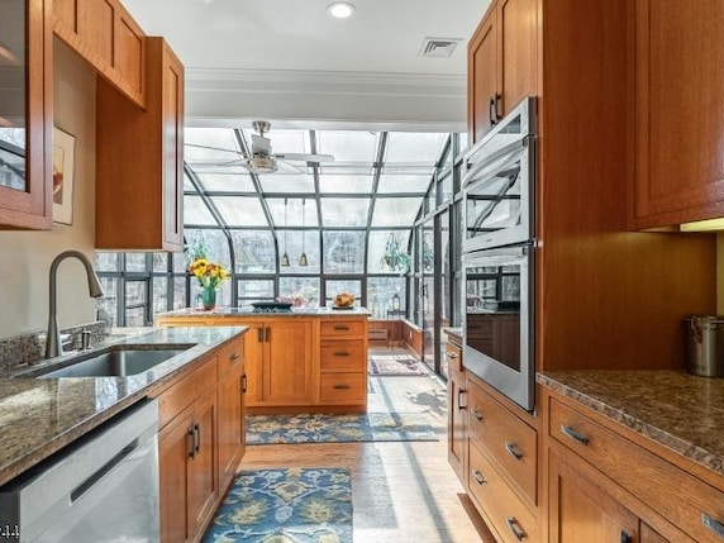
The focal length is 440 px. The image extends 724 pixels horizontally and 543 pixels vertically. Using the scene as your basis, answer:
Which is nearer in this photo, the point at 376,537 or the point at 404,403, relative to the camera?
the point at 376,537

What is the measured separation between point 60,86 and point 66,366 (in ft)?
4.24

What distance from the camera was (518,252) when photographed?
5.49ft

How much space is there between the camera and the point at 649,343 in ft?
5.25

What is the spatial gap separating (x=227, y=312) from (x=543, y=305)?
3.09 meters

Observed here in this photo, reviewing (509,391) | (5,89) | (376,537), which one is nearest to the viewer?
(5,89)

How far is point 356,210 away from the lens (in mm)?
7542

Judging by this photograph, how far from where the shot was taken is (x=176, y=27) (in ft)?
8.99

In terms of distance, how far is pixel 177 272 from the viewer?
7300mm

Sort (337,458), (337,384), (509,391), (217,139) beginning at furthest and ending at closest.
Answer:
(217,139)
(337,384)
(337,458)
(509,391)

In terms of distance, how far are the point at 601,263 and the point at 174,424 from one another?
1632mm

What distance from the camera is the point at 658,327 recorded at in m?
1.60

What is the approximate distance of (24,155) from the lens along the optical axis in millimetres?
1249

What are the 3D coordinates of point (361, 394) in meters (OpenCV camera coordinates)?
(-0.01, 1.11, 4.01)

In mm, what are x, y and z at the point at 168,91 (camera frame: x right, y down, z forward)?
(-1059, -985, 2415)

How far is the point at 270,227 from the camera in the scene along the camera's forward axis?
7599 mm

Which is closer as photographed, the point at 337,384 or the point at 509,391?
the point at 509,391

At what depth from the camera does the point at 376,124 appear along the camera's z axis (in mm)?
3623

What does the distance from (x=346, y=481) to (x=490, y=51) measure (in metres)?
2.50

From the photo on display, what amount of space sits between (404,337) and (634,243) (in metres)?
6.30

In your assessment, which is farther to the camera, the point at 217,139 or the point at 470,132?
the point at 217,139

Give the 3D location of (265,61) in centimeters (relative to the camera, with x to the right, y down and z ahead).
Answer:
(-70, -152, 320)

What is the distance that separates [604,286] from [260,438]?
2.73 m
